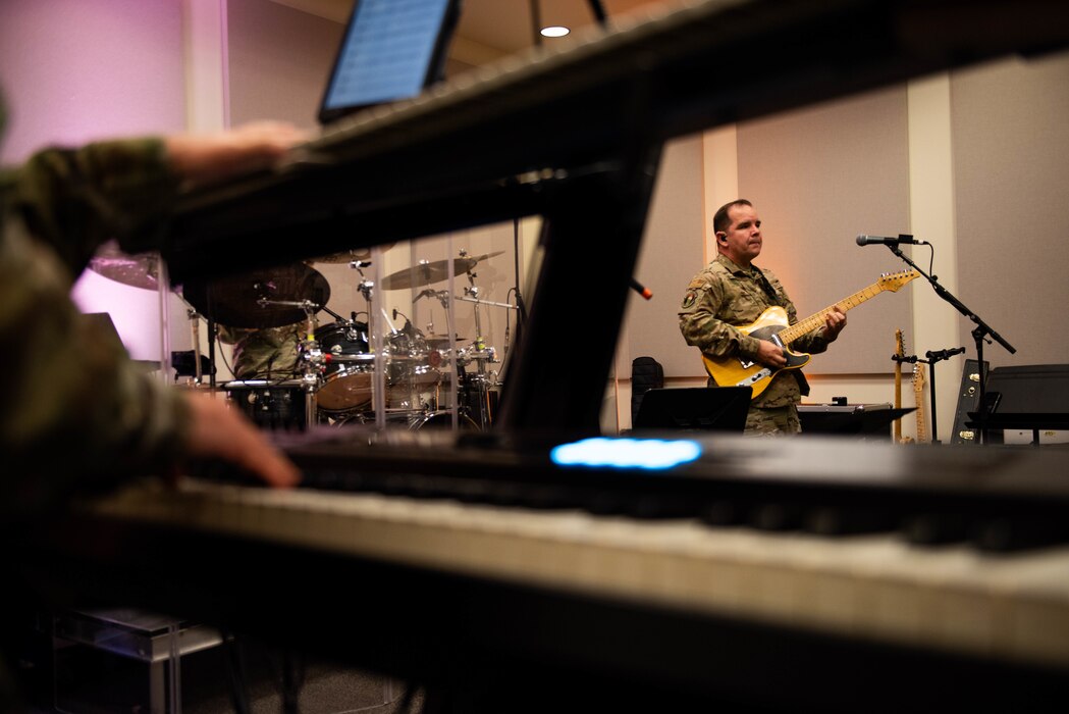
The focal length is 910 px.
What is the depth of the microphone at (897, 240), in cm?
454.5
